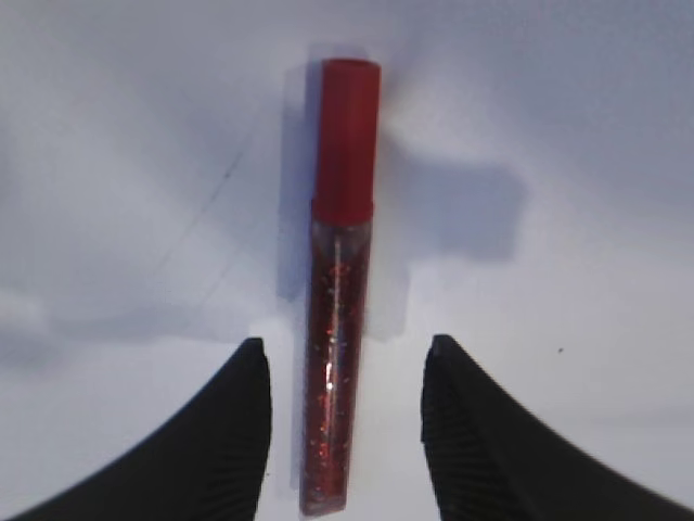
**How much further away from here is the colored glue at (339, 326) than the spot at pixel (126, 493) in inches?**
2.5

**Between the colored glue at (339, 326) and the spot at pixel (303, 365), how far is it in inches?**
1.0

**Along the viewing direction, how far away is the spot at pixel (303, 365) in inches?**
5.8

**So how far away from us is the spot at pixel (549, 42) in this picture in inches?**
4.3

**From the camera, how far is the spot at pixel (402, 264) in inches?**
5.2

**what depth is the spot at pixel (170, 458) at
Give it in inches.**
2.9

